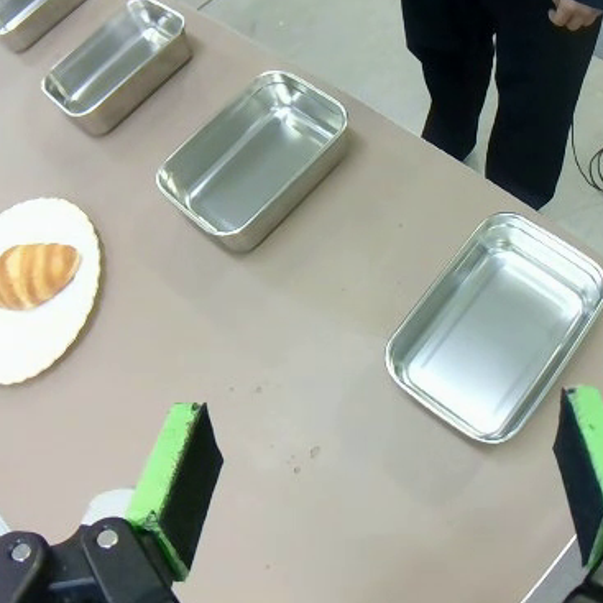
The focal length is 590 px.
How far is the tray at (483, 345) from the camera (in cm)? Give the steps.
Physical size ≈ 13.7 cm
Opposite edges: (436, 281), (560, 371)
Size in the image = √((560 − 436)² + (371 − 281)²) = 153 px
Distance = focal length × physical size / size in the image = 590 × 13.7 / 153 = 52.8 cm
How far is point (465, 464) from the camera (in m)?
0.48
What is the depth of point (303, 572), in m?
0.46
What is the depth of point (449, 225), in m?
0.57
